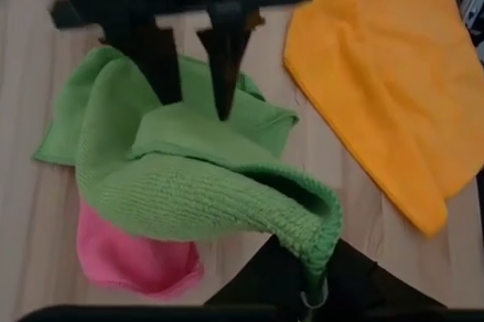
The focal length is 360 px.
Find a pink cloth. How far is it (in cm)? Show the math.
Pixel: (142, 265)
Endpoints: (77, 237), (197, 283)
Size in pixels = sqrt((197 - 77)^2 + (283 - 237)^2) = 129 px
Real size ≈ 10.5 cm
Distance = focal length * real size / size in pixels = 360 * 10.5 / 129 = 29.3 cm
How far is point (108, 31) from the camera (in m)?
0.243
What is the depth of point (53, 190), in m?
0.304
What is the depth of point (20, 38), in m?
0.318
